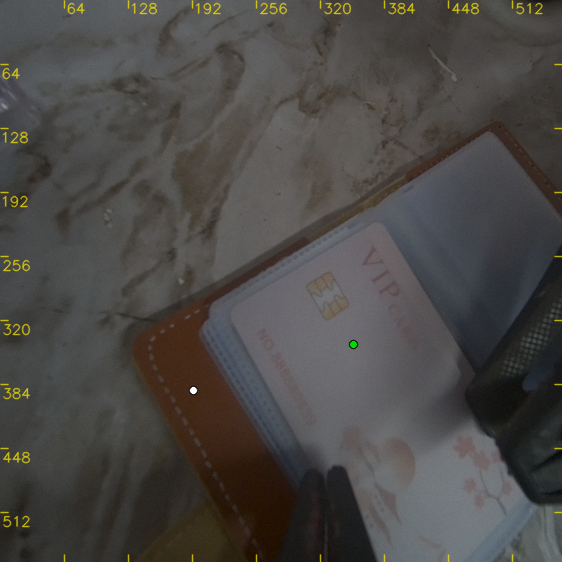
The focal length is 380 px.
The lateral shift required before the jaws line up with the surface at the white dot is 0.033 metres to the left.
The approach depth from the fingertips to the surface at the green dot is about 0.028 metres.
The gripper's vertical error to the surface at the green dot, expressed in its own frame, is 0.023 metres up.
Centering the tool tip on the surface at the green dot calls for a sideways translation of 0.009 metres to the right.
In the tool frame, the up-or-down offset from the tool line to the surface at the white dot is 0.019 metres up.
